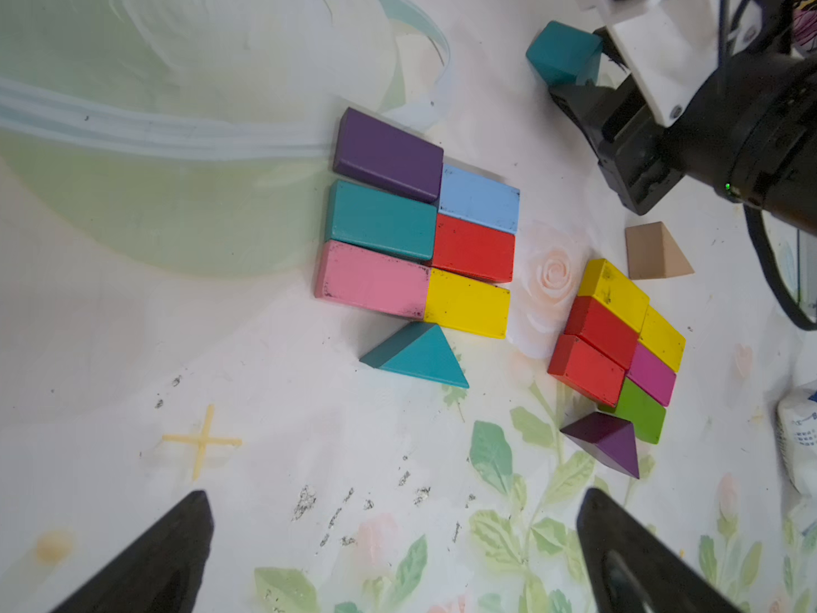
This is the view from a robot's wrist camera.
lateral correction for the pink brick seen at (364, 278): left
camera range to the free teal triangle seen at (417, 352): 19.3 cm
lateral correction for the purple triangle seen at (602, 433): right
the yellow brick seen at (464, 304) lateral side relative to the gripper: right
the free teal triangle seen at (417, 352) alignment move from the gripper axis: 0.9 cm right and 2.1 cm down
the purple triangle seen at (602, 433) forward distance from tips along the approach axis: 13.1 cm
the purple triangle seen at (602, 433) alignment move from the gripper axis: 14.1 cm right and 10.7 cm down
